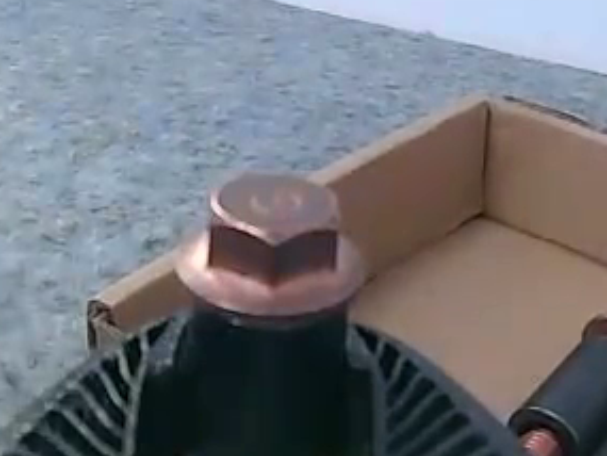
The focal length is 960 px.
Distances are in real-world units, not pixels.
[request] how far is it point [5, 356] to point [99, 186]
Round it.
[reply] about 0.09 metres
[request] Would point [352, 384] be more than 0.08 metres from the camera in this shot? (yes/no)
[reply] yes
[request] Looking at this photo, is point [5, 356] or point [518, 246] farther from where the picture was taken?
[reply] point [518, 246]
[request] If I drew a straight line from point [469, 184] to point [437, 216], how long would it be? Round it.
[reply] about 0.02 metres
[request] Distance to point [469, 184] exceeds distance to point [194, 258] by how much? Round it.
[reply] about 0.19 metres
